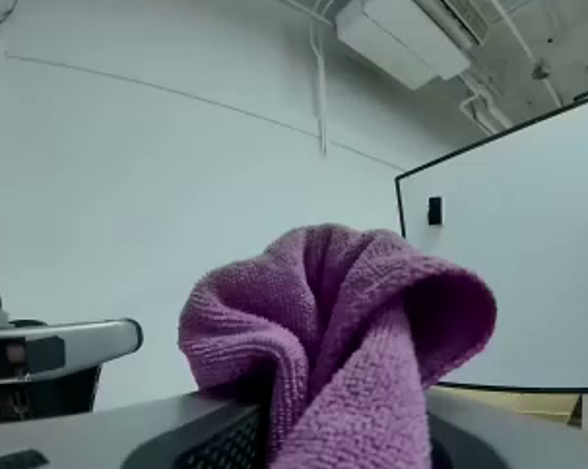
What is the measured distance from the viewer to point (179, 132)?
124.0 cm

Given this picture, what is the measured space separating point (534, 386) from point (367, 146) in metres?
1.668

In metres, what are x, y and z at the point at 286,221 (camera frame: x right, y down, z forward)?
(-0.038, -0.061, 1.408)

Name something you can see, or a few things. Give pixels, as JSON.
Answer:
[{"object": "cloth", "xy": [330, 378]}]

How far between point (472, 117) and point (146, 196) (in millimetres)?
2647

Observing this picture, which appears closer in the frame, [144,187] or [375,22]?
[144,187]

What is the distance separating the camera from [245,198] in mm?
1329

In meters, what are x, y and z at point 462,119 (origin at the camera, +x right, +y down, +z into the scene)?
(2.039, -1.435, 3.088)

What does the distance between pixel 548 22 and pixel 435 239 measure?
9.616ft

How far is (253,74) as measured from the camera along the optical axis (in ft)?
5.060

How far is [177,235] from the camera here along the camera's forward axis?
1131mm

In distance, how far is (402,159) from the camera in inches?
83.06

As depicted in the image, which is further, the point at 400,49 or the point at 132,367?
the point at 400,49

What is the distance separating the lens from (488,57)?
2.451 metres

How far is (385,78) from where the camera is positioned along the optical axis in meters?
2.333

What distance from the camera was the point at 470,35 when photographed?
160.3 centimetres

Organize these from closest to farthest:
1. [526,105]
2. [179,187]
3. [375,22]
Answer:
[179,187] → [375,22] → [526,105]

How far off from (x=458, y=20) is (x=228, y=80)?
1546mm
